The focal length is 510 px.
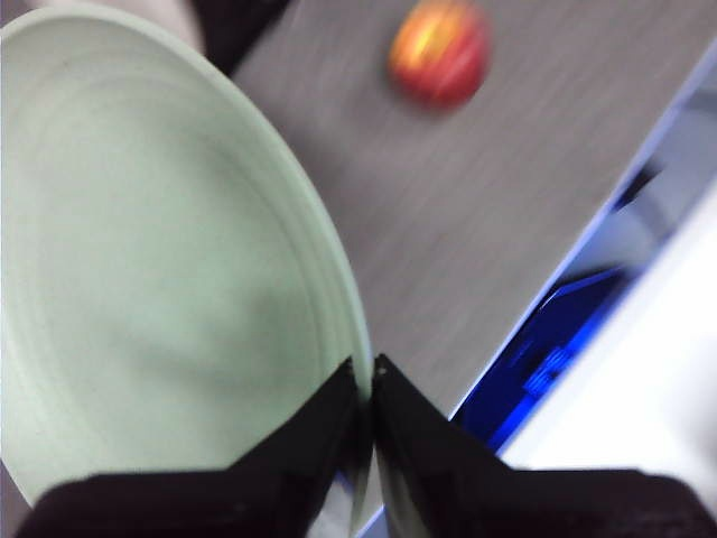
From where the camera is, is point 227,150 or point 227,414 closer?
point 227,150

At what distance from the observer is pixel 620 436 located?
14.21 inches

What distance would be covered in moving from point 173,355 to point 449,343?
0.813ft

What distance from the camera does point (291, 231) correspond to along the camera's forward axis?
0.14m

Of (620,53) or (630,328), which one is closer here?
(630,328)

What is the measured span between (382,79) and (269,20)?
113mm

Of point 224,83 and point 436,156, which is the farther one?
point 436,156

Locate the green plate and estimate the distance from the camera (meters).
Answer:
[158, 258], 0.169 meters

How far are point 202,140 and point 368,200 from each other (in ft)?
0.91

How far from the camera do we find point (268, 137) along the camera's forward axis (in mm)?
124

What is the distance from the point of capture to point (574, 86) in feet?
1.35

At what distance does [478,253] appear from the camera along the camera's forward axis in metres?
0.40

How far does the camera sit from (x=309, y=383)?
0.504 ft

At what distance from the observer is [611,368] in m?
0.37

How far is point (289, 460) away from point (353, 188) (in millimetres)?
350

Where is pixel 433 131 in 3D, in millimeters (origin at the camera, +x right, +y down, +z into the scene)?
(54, -114, 420)

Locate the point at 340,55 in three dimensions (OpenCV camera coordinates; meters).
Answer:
(-0.024, -0.188, 0.449)

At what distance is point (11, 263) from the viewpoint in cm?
18.2
